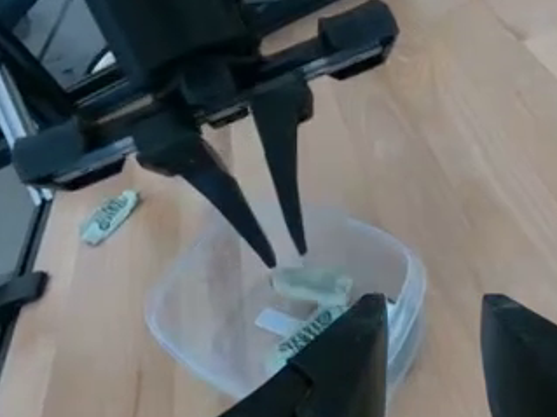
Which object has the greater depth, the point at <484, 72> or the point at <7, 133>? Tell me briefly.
Farther: the point at <7, 133>
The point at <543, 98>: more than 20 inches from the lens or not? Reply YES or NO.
NO
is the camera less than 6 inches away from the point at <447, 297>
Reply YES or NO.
NO
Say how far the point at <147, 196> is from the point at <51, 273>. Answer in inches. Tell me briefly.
That's roughly 3.6 inches.
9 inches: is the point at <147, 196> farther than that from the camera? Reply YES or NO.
YES
